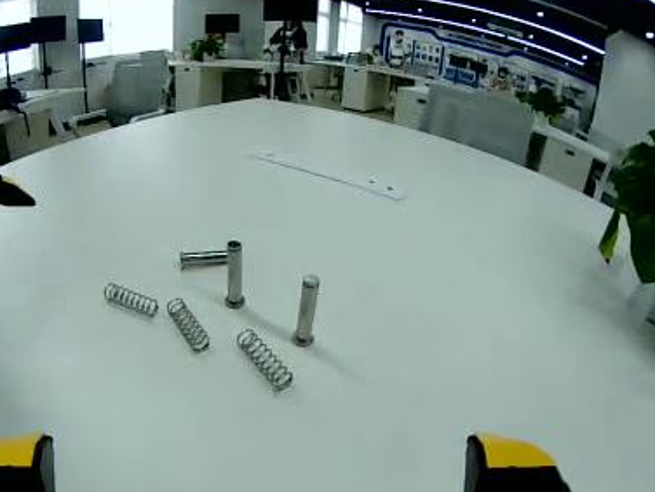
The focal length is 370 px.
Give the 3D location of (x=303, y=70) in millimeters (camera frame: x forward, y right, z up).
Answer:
(3742, -195, 1940)

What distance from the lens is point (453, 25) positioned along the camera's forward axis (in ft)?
20.499

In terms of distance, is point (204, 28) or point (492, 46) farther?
point (492, 46)

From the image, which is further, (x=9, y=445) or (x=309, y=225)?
(x=309, y=225)

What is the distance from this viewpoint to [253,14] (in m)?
5.604

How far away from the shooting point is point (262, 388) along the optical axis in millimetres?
236

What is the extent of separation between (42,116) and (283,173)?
243.3 cm

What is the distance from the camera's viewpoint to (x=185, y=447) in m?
0.185

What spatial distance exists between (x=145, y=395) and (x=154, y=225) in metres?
0.247

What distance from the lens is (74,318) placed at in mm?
253

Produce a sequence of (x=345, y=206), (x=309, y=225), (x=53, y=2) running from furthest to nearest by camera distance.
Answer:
(x=53, y=2) → (x=345, y=206) → (x=309, y=225)

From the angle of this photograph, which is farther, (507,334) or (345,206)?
(345,206)

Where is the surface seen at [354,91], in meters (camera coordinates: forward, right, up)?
(5.178, 0.471, 2.304)

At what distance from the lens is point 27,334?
225mm

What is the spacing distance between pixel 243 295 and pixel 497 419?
0.765 feet

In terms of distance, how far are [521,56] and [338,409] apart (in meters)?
7.793

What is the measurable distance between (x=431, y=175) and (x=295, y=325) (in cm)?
51.8

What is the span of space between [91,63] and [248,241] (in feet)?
16.069

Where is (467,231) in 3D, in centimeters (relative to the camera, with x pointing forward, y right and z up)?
(50.9, 20.6, 2.3)

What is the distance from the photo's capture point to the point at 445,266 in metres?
0.413

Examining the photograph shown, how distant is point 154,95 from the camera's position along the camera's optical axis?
88.00 inches

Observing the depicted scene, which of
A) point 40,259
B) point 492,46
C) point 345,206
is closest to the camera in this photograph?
point 40,259

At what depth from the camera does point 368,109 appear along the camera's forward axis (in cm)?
534.1
